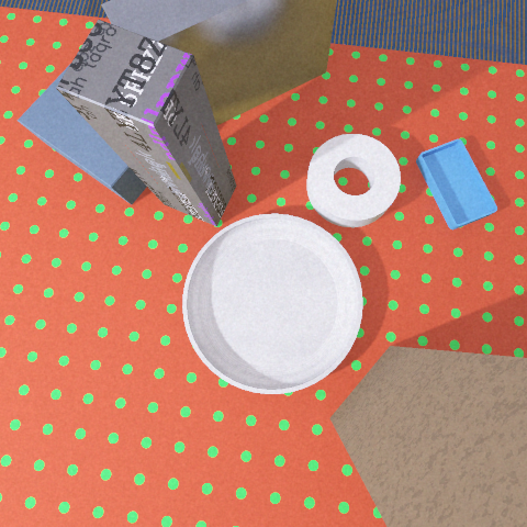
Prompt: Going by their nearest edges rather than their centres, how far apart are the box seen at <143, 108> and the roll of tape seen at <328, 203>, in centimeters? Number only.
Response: 5.7

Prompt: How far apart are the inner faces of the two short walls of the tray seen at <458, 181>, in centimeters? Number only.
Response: 6.3

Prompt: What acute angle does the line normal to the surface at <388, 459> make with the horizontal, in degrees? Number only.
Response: 0

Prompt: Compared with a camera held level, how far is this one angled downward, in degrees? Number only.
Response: 78

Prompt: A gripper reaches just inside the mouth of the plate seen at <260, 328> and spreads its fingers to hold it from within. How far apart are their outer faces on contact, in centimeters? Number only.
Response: 12.5

